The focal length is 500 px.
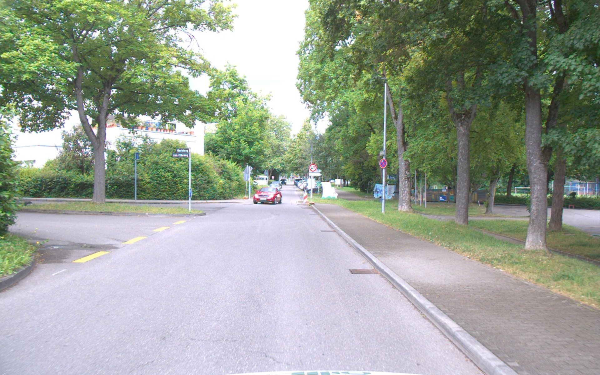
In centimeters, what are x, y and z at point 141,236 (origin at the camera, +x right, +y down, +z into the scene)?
(-466, 141, 1439)

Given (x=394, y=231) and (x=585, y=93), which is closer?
(x=585, y=93)

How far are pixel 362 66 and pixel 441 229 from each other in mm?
6809

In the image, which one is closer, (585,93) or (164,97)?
(585,93)

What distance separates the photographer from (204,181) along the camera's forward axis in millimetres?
38594

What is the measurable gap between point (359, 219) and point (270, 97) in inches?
1895

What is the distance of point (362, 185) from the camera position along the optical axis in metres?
77.0

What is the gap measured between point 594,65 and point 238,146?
53857 mm

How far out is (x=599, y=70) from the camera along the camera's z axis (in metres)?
8.36

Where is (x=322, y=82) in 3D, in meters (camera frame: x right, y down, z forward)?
(0.91, -4.83, 25.20)

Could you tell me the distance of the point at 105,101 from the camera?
23637 mm

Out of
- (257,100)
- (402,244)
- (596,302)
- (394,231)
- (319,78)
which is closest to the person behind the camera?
(596,302)

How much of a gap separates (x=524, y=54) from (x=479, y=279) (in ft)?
14.8

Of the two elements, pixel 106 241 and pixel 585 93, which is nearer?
pixel 585 93

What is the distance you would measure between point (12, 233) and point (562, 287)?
953cm

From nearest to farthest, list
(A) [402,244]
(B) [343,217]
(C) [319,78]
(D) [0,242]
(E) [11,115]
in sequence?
(D) [0,242] → (E) [11,115] → (A) [402,244] → (B) [343,217] → (C) [319,78]

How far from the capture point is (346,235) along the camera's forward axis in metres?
15.2

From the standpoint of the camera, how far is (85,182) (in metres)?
32.3

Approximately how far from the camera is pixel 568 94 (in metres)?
10.3

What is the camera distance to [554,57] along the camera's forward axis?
8.74 m

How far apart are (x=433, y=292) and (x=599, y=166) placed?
13.8 feet

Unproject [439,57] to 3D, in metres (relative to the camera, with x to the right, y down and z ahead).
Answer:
(2.93, -2.64, 11.03)

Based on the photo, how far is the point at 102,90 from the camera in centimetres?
2377
